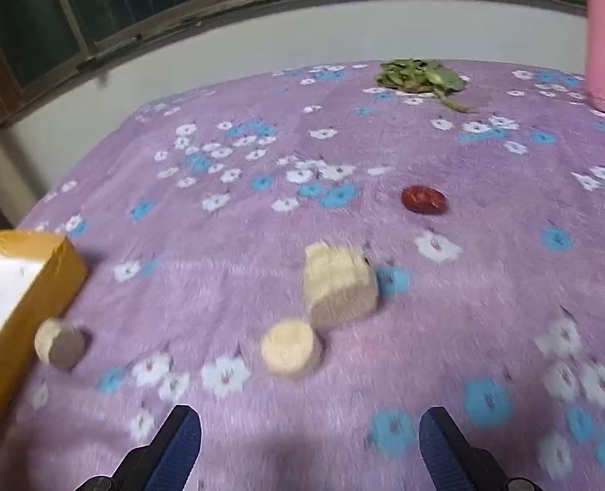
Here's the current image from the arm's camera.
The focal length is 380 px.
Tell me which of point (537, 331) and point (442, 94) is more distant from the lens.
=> point (442, 94)
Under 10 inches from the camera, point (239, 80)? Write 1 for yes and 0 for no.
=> 0
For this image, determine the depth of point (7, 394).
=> 7.6 inches
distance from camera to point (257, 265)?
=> 9.1 inches
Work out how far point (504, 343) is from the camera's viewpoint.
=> 6.1 inches
